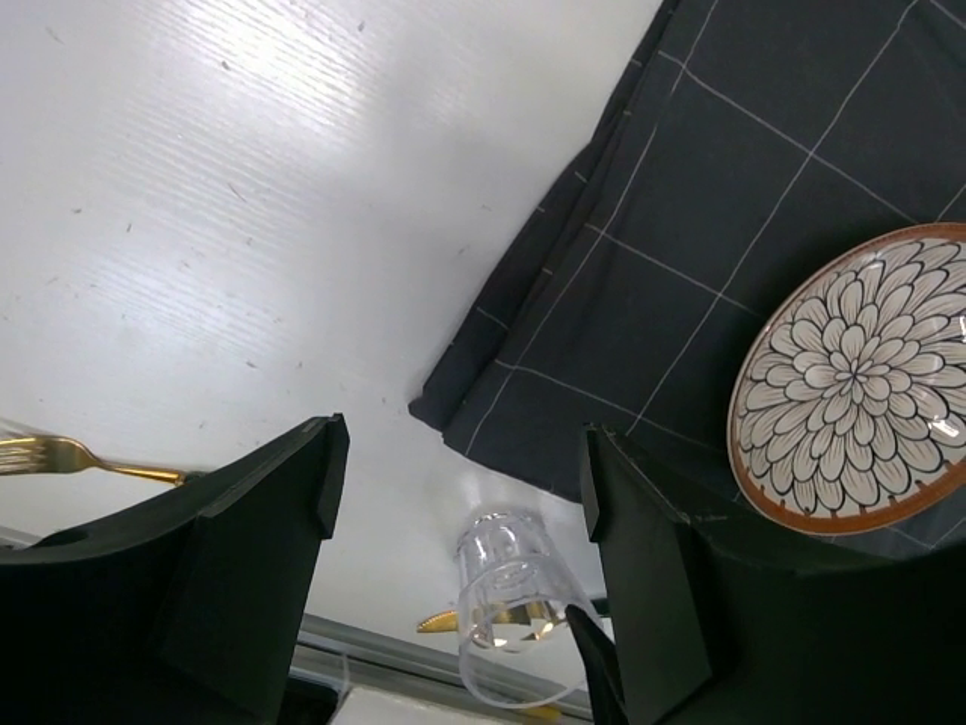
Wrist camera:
Would the left arm have the shorter reach to the gold fork at (32, 453), if arms stood at the photo's left and right edges?
Yes.
If the robot kept only the right half of the image, would the gold fork at (32, 453) still be visible?
No.
